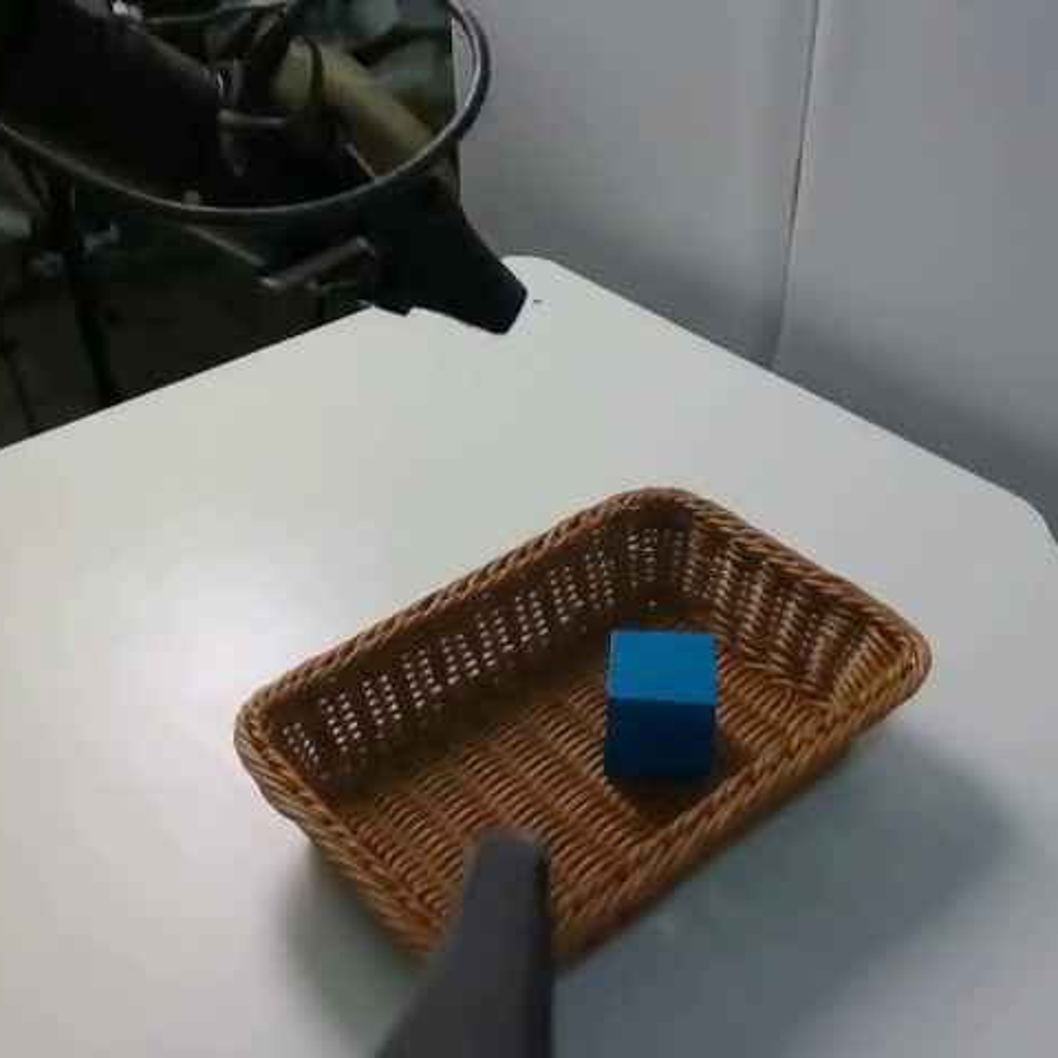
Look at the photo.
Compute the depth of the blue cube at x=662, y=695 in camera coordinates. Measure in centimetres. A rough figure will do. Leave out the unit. 62
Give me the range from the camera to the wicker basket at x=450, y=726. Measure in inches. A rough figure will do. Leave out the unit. 27
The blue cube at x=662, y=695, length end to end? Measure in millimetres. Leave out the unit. 70
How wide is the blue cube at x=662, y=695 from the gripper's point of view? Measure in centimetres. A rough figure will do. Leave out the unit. 5
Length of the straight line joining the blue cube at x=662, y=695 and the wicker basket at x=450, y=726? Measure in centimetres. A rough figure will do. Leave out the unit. 12
